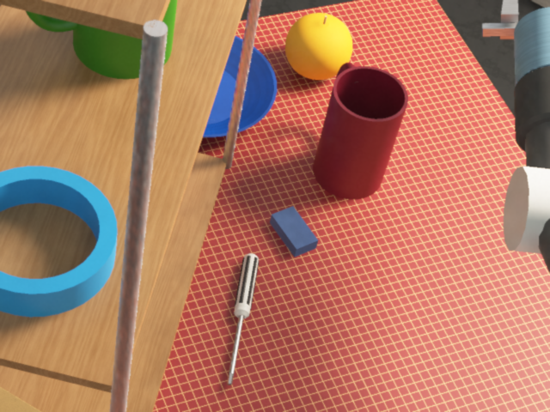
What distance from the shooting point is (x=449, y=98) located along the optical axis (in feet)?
4.393

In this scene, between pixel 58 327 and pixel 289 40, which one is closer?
pixel 58 327

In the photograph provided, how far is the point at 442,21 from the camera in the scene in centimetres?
141.4

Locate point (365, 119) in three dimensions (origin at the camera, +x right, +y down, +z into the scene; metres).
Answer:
(0.081, -0.078, 1.145)

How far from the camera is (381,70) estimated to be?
1.187 m

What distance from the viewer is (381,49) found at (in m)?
1.371

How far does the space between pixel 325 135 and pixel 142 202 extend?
0.616 meters

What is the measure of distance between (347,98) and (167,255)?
23.2 cm

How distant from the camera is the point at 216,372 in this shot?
1089 mm

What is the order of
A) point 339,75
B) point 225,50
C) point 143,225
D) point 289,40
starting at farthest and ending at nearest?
point 289,40 > point 339,75 > point 225,50 > point 143,225

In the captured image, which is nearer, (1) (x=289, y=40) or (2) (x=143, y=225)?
(2) (x=143, y=225)

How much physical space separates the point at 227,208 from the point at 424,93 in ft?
0.890

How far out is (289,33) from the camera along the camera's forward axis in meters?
1.301

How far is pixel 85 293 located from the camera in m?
0.757

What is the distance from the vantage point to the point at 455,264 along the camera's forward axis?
3.936 feet

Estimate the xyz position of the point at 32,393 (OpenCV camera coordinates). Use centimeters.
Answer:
(-19.8, 15.3, 104.1)
